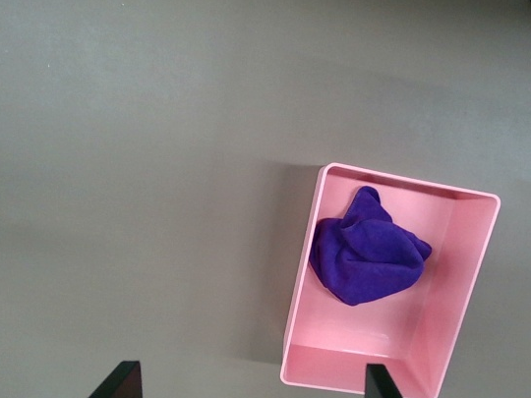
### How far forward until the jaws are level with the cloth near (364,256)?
Around 15.9 inches

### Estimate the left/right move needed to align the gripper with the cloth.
Right: 5.4 inches

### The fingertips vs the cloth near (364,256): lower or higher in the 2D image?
Lower

